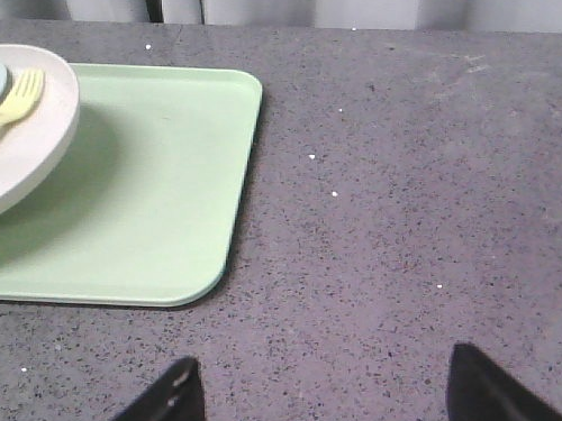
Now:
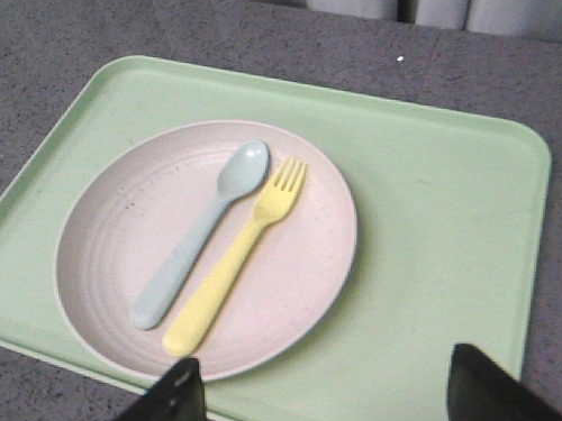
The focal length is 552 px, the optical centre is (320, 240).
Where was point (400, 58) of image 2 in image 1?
[148, 45]
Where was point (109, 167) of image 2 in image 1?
out of view
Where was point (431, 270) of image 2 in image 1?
[170, 173]
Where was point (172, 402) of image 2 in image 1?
on the gripper
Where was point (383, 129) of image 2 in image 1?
[132, 89]
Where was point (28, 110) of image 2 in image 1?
out of view
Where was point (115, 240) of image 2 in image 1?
out of view
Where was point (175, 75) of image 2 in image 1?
out of view
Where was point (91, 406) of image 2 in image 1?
out of view
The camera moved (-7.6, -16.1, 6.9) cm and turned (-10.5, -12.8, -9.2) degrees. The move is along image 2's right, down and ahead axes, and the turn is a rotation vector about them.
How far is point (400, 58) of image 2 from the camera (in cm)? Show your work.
Same point in image 1: (148, 45)
Lens distortion: small
With the camera's turn undone = (148, 45) rotated by (10.5, 12.8, 9.2) degrees = (310, -85)
Shift in y = -85 - 58 = -143 px
Pixels from centre = -85 - 240 = -325 px
Depth = (focal length · move down - pixels from centre · move ahead) / shift = (552 · (-16.1) - (-325) · 6.9) / (-143) = (-8887.2 - (-2242.5)) / (-143) = -6644.7 / (-143) = 46.5 cm
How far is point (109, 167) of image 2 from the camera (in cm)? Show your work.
Same point in image 1: out of view, so can't triangulate
Estimated depth ≈ 39.3 cm
